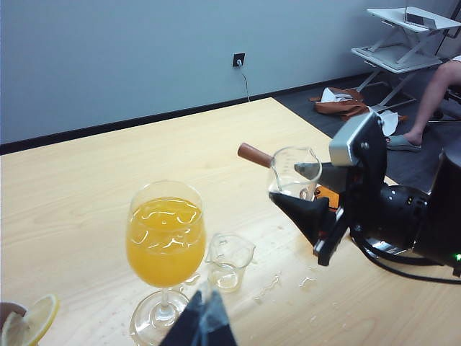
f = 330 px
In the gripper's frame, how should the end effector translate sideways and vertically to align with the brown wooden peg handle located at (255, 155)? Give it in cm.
Right: 2.9cm; down: 9.4cm
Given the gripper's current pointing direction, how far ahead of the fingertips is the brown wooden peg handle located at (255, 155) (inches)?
11.6in
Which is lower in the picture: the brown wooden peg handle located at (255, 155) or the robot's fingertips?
The robot's fingertips
